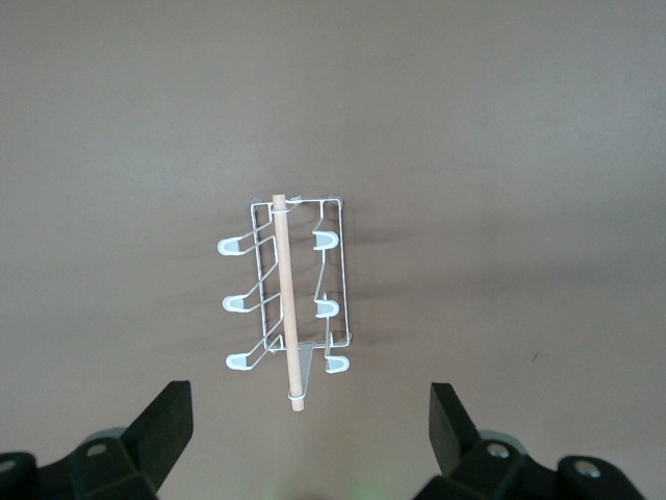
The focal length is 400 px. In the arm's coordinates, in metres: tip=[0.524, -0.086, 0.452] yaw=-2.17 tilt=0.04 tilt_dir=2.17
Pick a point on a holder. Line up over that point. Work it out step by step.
Holder: pixel (291, 302)
Spot straight below the gripper: (334, 257)
Offset right in the picture: about -0.045 m
Offset up in the picture: about -0.027 m
Picture right, in the arm's axes = (cos(yaw), sin(yaw)) = (cos(-2.17), sin(-2.17)) = (-0.564, -0.826)
Picture up, in the arm's axes = (-sin(yaw), cos(yaw)) = (0.826, -0.564)
Move = offset right * picture right + offset up * picture up = -0.045 * (-0.564, -0.826) + (-0.027) * (0.826, -0.564) = (0.003, 0.052) m
Target = tip + move = (0.524, -0.086) + (0.003, 0.052) = (0.527, -0.034) m
Distance to move = sqrt(0.003^2 + 0.052^2) = 0.052 m
Lined up already (within 0.02 m)? 0.052 >= 0.02, so no
